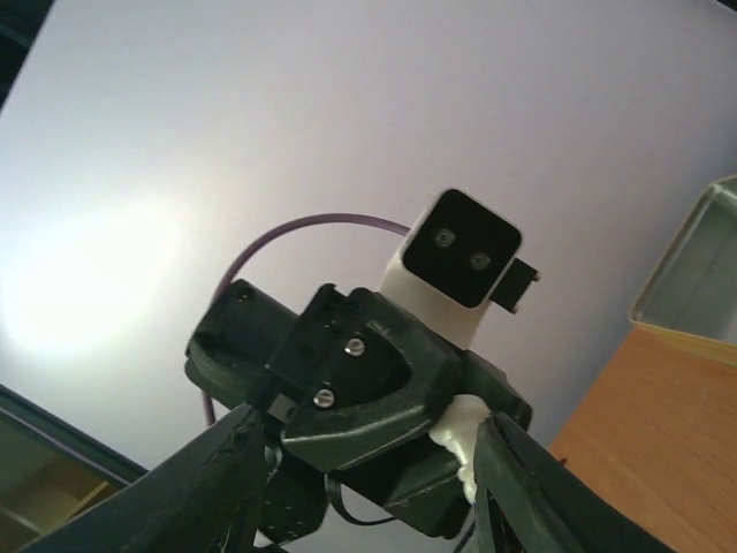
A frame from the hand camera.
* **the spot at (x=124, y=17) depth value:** 65.0 cm
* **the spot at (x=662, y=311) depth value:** 49.8 cm
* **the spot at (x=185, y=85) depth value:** 64.8 cm
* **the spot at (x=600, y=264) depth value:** 62.4 cm
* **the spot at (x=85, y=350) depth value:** 69.4 cm
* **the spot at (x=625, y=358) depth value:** 55.4 cm
